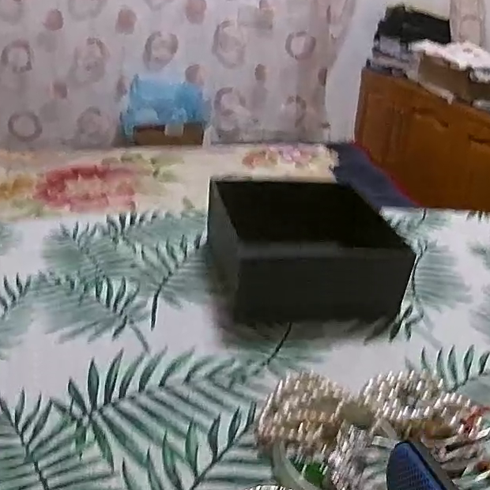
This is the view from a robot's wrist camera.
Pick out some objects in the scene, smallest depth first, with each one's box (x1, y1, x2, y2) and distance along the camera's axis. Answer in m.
black box: [208, 179, 416, 322]; 0.416 m
blue plastic bag: [120, 75, 207, 141]; 2.016 m

